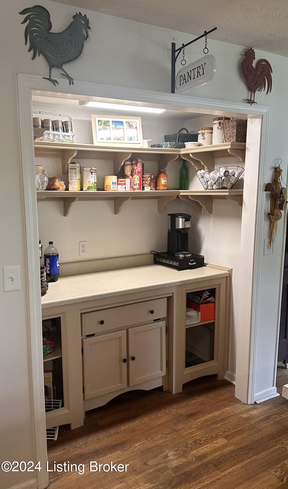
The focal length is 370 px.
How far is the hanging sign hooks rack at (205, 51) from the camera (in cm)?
200.8
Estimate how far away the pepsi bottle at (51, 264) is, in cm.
266.0
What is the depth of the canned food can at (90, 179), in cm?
269.7
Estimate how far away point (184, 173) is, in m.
3.271
